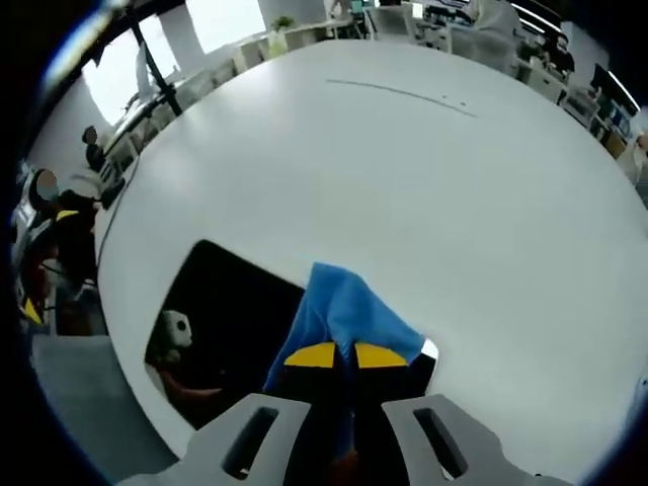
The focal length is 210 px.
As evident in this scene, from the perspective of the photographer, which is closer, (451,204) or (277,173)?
(451,204)

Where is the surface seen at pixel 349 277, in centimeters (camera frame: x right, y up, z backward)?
(1.0, -1.8, -13.0)

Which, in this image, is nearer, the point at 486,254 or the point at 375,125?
the point at 486,254

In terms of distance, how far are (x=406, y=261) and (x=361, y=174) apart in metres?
0.10

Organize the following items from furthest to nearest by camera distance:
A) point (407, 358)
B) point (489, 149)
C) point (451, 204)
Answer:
point (489, 149)
point (451, 204)
point (407, 358)

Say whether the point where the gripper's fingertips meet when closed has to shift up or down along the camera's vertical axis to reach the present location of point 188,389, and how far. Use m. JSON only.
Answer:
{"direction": "down", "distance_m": 0.063}

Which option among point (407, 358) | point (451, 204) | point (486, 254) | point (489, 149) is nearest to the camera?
point (407, 358)

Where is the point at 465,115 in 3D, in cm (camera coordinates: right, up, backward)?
(20.7, 20.8, -24.1)

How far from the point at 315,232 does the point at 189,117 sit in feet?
1.82

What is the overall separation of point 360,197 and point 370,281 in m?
0.08

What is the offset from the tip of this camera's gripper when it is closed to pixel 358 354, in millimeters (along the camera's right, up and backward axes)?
(1, 6, 37)

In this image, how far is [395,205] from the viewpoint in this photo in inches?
6.96

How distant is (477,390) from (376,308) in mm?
104

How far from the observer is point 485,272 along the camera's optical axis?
139 millimetres

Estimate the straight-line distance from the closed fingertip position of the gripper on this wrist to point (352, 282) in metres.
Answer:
0.03

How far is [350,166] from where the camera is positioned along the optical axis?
204 mm

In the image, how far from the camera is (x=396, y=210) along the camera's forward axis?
0.17 m

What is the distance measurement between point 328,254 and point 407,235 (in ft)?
0.21

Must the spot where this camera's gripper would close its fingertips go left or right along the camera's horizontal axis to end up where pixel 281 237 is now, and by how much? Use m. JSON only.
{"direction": "left", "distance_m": 0.054}

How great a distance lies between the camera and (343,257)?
0.16 m

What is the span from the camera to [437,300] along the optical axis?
136 mm

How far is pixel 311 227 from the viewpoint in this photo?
0.580 ft

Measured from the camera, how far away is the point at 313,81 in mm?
347

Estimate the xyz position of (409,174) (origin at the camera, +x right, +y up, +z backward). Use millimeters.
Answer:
(74, 71, -191)

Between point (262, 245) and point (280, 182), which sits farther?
point (280, 182)

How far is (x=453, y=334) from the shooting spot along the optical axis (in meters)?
0.12

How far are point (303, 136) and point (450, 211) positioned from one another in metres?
0.19
